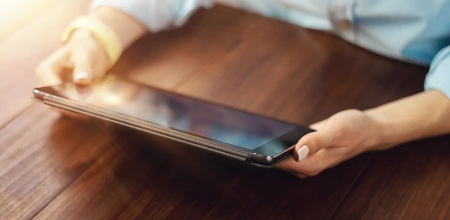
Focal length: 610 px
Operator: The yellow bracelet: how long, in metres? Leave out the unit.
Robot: 0.065
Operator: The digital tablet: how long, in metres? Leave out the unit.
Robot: 0.237
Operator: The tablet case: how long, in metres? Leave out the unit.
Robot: 0.212
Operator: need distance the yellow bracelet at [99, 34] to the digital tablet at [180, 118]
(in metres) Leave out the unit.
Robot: 0.187
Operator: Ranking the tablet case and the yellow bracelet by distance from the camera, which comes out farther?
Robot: yellow bracelet
